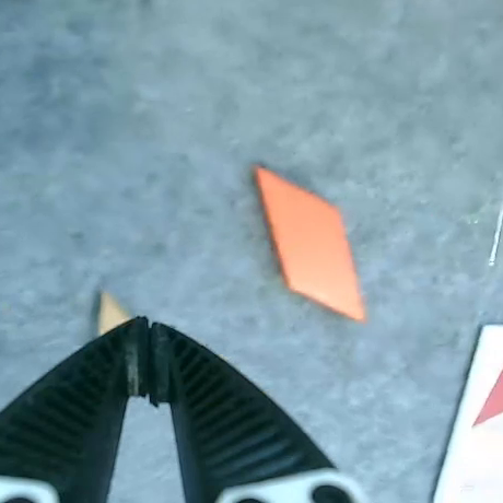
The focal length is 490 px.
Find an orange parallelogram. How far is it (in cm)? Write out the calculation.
Location: (310, 242)
Endpoints: (274, 253), (346, 233)
Span in the image = √((346 − 274)² + (253 − 233)²) = 75 px
Actual span ≈ 2.7 cm
Distance = focal length × actual span / span in the image = 490 × 2.7 / 75 = 17.6 cm
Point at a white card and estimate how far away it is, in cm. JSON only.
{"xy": [482, 427], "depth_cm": 21.8}
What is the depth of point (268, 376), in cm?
20.6
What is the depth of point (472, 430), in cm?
21.8
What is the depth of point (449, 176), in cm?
18.6
